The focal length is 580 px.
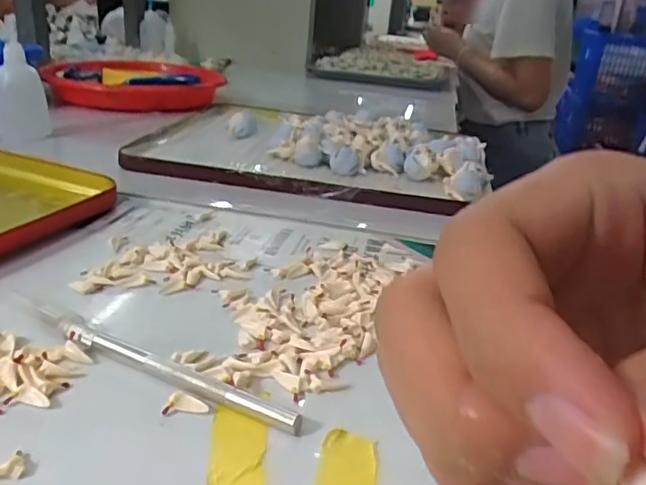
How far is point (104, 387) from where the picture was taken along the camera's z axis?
0.750 feet

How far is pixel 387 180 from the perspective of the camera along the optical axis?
50.2cm

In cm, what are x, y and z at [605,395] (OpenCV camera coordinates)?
(3.7, 2.0, 7.5)

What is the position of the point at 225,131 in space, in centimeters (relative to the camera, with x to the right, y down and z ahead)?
(-9.5, -10.8, 56.4)

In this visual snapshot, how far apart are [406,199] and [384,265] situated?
0.341ft

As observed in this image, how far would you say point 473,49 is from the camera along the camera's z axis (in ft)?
4.278

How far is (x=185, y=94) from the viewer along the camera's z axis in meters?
0.663

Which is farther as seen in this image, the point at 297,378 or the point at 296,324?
the point at 296,324

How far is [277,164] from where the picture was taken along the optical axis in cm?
51.2

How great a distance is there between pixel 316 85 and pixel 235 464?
3.014 ft

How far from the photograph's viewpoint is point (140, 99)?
0.646 metres

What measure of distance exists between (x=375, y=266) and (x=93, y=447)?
183 mm

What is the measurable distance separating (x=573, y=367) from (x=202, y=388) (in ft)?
0.563

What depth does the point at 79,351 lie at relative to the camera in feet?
0.787

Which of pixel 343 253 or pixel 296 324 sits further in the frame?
pixel 343 253

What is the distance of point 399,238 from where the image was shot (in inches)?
15.05

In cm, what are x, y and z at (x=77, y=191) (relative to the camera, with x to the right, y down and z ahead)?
(-17.3, -3.6, 40.7)

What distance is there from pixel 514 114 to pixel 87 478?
49.17 inches

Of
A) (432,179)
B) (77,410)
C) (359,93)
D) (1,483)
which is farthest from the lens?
(359,93)

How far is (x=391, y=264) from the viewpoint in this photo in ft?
1.122

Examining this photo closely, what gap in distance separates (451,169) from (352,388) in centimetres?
30.2

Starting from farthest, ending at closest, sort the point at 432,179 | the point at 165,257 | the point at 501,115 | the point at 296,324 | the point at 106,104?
the point at 501,115 > the point at 106,104 > the point at 432,179 > the point at 165,257 > the point at 296,324

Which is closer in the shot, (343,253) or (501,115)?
(343,253)
